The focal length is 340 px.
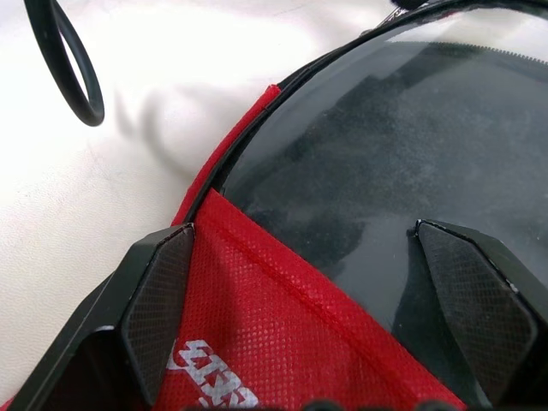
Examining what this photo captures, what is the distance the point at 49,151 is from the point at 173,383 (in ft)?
0.344

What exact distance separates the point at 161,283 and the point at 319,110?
0.080m

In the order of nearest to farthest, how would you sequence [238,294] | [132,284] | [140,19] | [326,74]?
[132,284] < [238,294] < [326,74] < [140,19]

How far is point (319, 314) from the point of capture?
0.084m

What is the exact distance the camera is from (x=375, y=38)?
128 millimetres

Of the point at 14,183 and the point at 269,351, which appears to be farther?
the point at 14,183

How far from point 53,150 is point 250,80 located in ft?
0.281

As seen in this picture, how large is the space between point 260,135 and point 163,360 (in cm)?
7.3

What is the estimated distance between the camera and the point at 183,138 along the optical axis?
0.441 feet

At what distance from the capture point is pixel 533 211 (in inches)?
4.33

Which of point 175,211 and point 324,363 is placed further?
point 175,211

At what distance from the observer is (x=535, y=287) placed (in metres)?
0.063

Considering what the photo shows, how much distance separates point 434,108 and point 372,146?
30 millimetres

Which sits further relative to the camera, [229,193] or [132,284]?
[229,193]

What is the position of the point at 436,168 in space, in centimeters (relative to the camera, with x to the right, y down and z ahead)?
(5.5, -1.2, 11.2)

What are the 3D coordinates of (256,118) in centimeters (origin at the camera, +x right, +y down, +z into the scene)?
(-0.5, -2.8, 11.0)

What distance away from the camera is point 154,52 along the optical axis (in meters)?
0.158

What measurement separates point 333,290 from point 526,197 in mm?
78

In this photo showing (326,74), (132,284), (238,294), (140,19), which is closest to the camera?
(132,284)

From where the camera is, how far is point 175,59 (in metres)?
0.156

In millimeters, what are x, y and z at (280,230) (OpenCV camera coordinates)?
(3, 8, 104)

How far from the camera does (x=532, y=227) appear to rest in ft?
0.355

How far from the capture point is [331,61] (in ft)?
0.399
